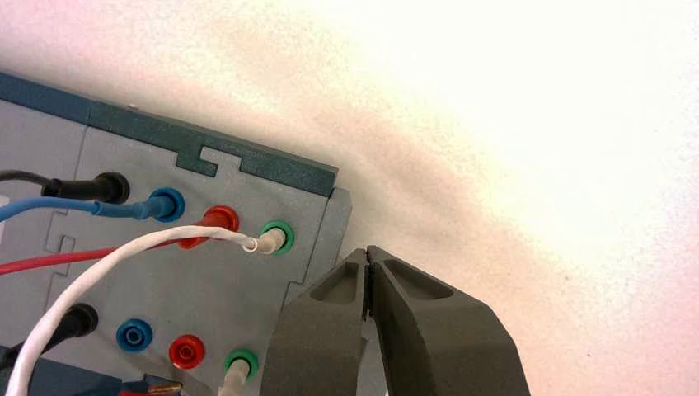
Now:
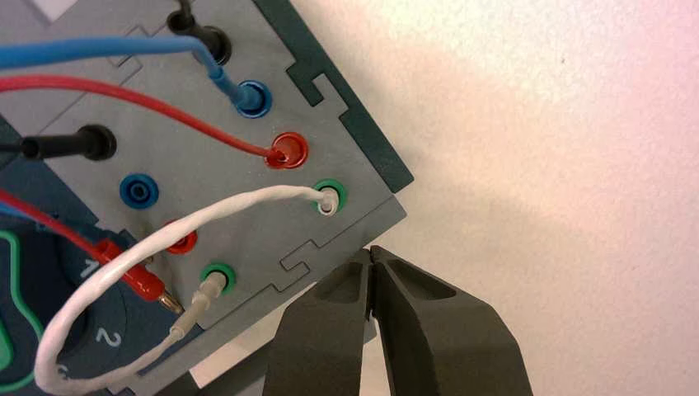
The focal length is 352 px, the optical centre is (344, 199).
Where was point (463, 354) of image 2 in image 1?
on the gripper
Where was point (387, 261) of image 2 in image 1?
on the gripper
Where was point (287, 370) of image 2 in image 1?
on the gripper
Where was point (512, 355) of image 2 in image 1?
on the gripper
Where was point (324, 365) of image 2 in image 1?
on the gripper
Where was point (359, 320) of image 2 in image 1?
on the gripper
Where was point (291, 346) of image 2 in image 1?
on the gripper
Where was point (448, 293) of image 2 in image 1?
on the gripper
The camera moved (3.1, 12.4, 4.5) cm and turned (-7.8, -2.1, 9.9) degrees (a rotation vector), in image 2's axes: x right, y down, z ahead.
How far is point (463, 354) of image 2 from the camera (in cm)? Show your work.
Match in image 1: it moves with the camera, so can't triangulate
Depth by eye ~ 7.0 cm
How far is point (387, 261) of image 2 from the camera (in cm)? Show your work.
Match in image 1: it moves with the camera, so can't triangulate
Depth by eye ~ 11.9 cm
